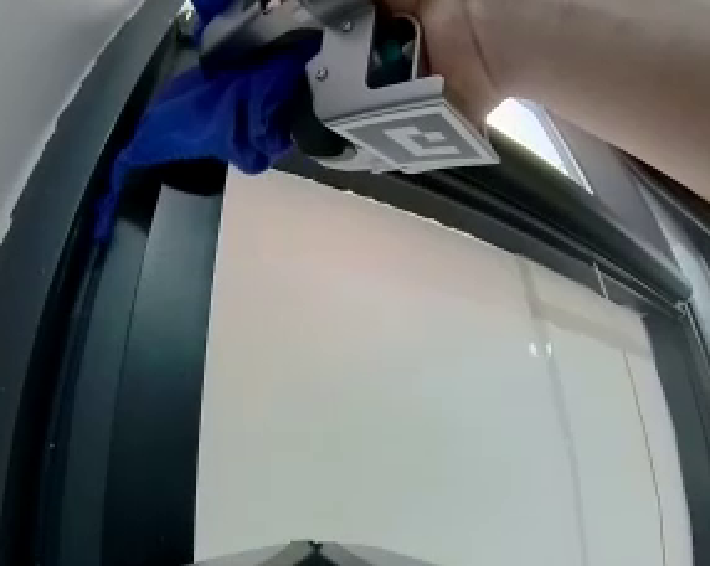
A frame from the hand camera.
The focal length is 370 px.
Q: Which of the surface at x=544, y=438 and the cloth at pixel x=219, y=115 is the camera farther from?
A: The surface at x=544, y=438.
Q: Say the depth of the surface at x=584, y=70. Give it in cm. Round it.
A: 12 cm.
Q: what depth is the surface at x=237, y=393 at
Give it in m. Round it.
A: 0.22 m.
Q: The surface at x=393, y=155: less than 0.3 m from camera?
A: Yes.
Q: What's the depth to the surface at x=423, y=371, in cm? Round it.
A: 31 cm.
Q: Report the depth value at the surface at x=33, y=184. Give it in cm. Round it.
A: 14 cm.
